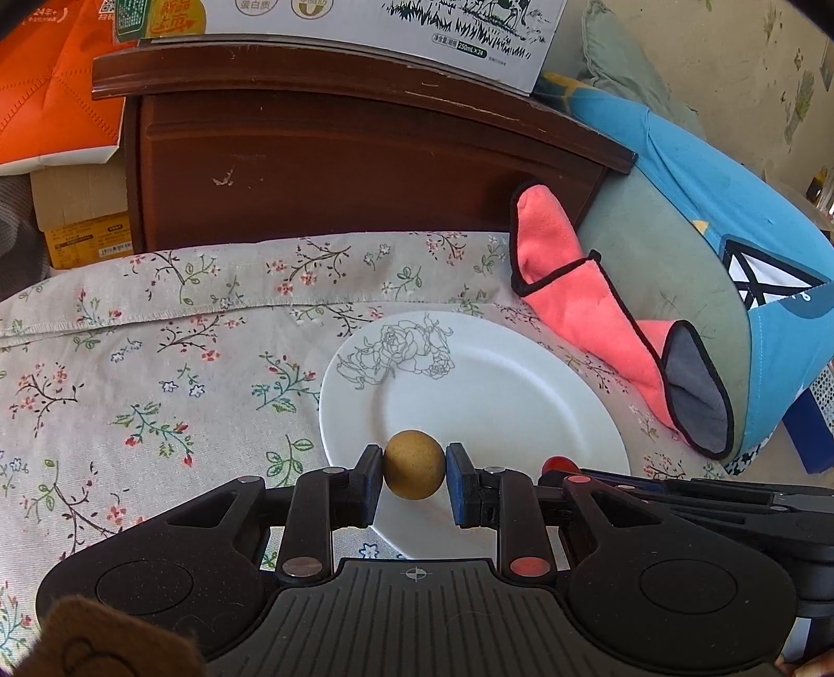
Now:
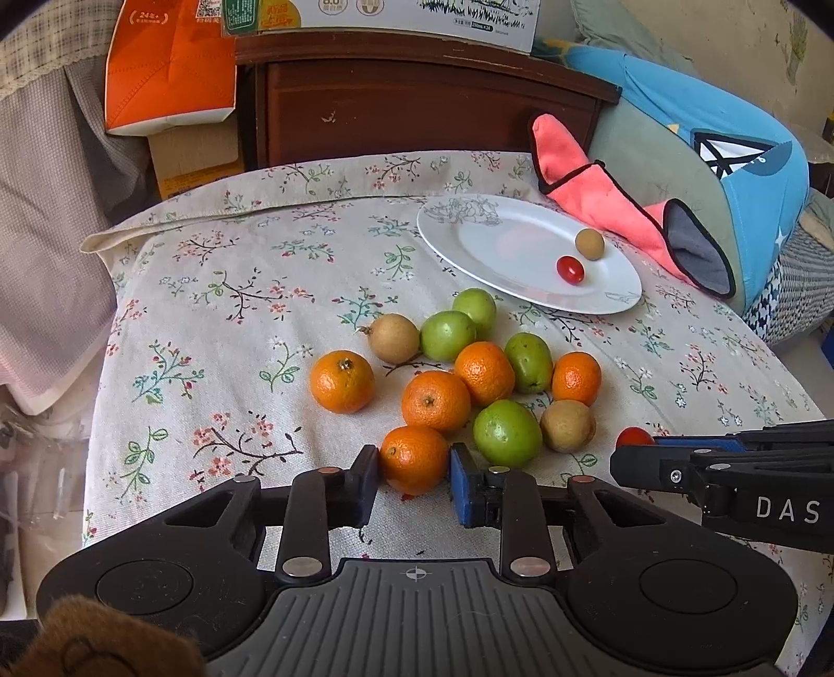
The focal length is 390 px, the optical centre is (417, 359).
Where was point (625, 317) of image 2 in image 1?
hidden
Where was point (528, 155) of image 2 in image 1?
[504, 237]
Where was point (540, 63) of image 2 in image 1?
[542, 114]
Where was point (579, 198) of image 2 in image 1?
[563, 306]
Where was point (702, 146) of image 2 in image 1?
[734, 260]
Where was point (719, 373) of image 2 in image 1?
hidden
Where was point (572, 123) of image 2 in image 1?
[568, 196]
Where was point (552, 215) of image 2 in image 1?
[525, 346]
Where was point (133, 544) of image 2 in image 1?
on the gripper
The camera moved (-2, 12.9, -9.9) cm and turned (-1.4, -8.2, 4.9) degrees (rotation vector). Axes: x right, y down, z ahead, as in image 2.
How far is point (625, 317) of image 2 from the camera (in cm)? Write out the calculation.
In image 1: hidden, so can't triangulate
Depth ≈ 28.1 cm
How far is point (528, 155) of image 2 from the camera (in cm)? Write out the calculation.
In image 1: (504, 237)
Lens distortion: too large to triangulate
Depth ≈ 44.0 cm
